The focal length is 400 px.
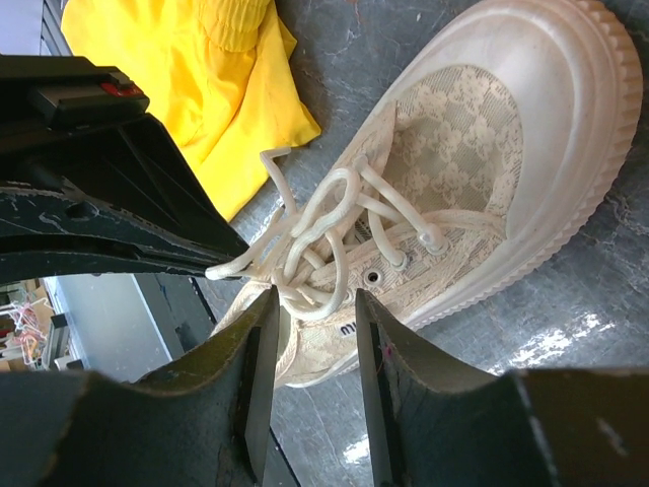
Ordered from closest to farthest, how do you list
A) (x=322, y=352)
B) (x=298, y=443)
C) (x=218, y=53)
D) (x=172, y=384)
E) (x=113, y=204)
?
(x=172, y=384) < (x=113, y=204) < (x=322, y=352) < (x=218, y=53) < (x=298, y=443)

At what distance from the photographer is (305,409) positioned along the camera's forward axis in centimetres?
31.9

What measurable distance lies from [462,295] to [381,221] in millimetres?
48

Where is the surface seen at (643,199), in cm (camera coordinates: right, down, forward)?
(12.5, -1.8, 15.3)

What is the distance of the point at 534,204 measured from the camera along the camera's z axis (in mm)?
138

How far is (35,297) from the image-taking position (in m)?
3.290

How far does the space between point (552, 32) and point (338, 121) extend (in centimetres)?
14.2

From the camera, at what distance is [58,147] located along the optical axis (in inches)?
5.21

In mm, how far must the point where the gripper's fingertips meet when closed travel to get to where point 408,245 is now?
45

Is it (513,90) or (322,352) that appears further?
(322,352)

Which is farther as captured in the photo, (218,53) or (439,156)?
(218,53)

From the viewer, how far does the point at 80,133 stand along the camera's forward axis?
139mm

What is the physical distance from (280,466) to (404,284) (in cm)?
27.0

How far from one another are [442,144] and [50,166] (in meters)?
0.148

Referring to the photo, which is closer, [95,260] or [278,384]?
[95,260]

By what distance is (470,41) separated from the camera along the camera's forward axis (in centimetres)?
13.8

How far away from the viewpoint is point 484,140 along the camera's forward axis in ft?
0.497

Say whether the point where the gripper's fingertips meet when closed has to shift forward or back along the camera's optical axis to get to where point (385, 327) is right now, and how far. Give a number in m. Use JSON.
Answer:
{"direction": "back", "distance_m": 0.044}

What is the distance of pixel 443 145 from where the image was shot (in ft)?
0.552

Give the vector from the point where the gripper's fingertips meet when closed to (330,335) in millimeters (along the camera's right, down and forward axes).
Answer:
(6, 23, 43)

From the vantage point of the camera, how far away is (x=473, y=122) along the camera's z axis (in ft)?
0.498

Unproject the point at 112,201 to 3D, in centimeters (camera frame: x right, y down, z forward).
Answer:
(-7.9, -1.6, 14.9)

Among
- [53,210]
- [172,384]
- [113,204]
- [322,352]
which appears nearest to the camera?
[172,384]

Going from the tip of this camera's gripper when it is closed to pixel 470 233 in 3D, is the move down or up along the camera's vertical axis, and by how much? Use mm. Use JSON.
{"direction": "up", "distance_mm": 25}

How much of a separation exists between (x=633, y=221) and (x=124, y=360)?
64.1cm

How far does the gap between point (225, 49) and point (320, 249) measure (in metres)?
0.171

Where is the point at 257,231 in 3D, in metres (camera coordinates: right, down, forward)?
(-0.054, -0.010, 0.326)
